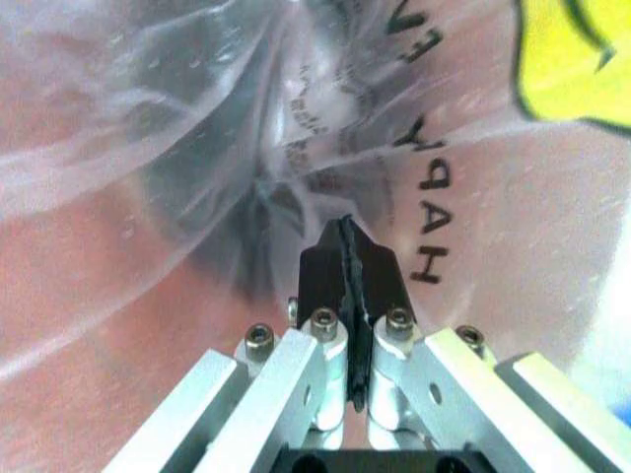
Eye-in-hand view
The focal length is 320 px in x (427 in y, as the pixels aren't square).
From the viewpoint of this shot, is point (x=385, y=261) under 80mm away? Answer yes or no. No.
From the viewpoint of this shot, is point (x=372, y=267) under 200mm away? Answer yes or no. Yes.
